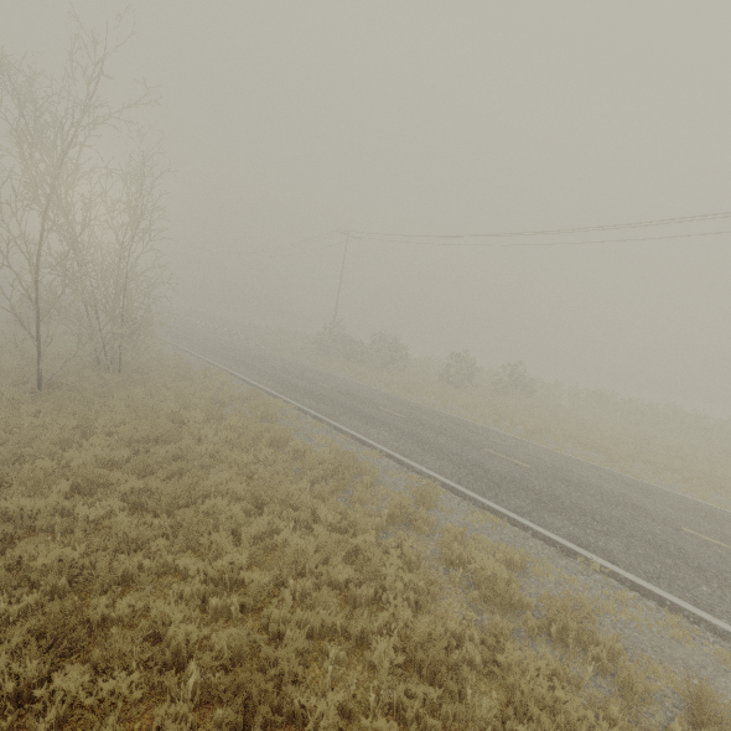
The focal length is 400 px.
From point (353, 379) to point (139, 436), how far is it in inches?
666

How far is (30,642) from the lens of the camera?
463cm

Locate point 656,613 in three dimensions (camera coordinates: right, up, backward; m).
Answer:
(5.17, -4.45, -7.23)

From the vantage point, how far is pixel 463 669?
526cm

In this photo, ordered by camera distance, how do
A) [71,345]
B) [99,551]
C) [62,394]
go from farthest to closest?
[71,345], [62,394], [99,551]

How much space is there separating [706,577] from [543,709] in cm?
562

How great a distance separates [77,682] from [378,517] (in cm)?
608

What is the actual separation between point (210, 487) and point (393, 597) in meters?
4.99

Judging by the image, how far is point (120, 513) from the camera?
7.30 meters

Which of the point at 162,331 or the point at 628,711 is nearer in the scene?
the point at 628,711

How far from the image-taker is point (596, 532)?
9.57 meters

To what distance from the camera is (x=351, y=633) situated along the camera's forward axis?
5.60 m

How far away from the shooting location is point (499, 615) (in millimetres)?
6635

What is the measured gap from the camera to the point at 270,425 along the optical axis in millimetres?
13779

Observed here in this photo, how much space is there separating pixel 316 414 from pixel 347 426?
1868mm

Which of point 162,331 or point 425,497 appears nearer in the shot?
point 425,497

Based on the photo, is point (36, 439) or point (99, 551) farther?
point (36, 439)

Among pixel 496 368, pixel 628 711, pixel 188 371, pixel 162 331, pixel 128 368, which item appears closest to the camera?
pixel 628 711

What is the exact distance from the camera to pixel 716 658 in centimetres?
638

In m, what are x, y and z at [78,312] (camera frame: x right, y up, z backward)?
(-13.64, 2.47, -18.44)

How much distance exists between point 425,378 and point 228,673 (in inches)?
1119

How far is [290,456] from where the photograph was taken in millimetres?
11708

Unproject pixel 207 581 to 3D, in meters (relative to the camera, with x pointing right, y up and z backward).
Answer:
(-2.60, -3.56, -6.43)
